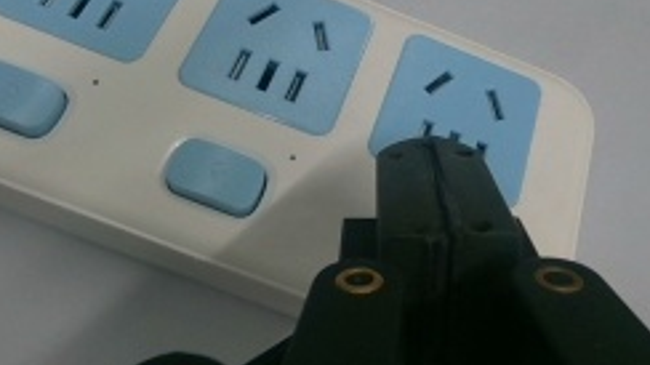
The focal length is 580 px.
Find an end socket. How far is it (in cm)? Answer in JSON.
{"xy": [459, 113], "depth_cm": 12.9}
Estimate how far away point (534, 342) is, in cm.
6.6
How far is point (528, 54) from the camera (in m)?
0.18
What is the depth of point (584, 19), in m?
0.19
